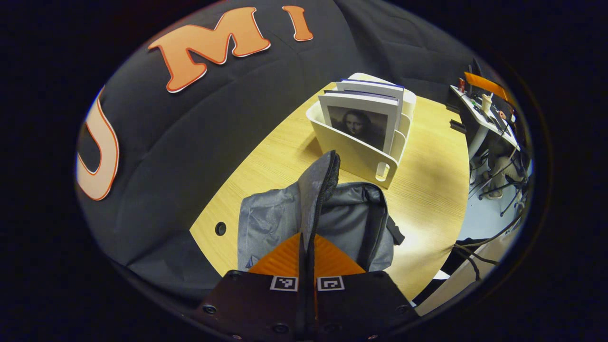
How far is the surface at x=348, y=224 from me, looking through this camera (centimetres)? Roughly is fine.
32 cm
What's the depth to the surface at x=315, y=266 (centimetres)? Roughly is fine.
8 cm
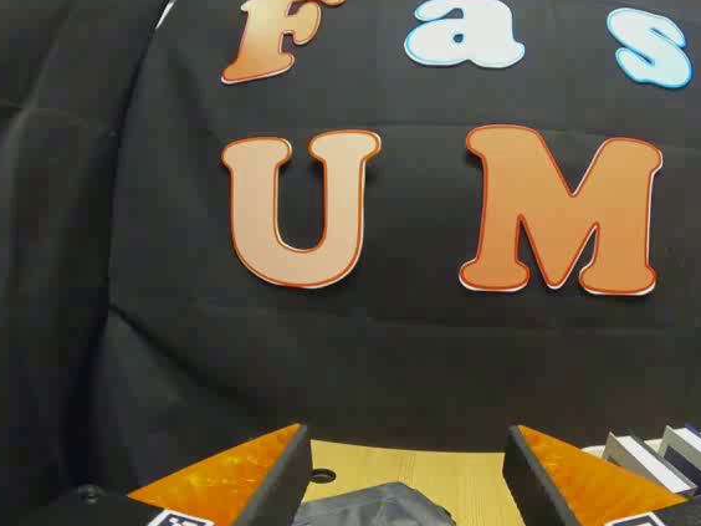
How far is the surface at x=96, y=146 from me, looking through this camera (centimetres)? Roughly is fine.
76 cm
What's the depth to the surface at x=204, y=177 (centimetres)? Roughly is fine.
77 cm
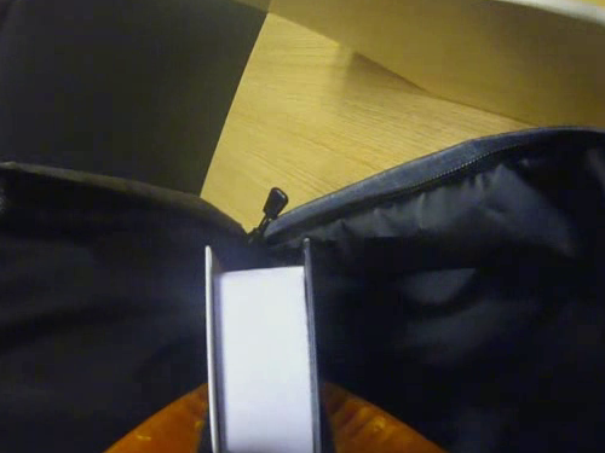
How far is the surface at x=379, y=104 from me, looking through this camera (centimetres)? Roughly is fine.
29 cm
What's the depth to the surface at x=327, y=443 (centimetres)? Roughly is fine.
10 cm
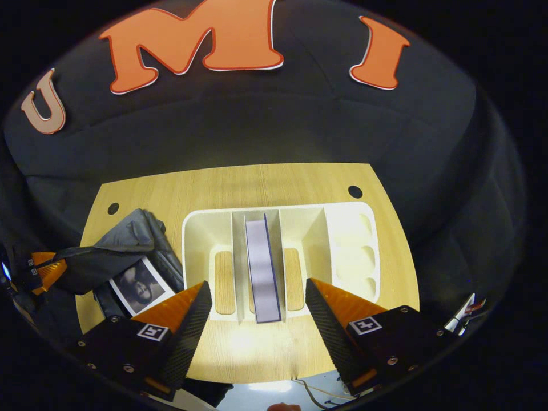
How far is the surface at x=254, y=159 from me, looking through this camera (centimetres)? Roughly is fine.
59 cm
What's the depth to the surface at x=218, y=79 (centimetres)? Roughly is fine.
27 cm
